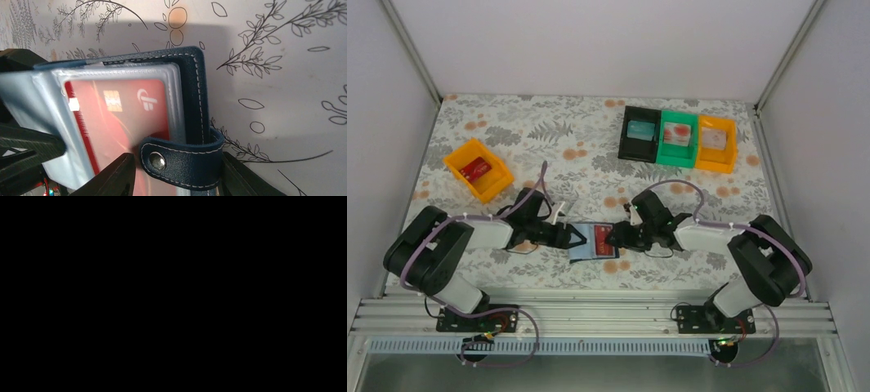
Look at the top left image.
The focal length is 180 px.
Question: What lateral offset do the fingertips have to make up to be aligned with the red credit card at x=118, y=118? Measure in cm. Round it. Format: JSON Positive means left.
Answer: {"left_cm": 3}

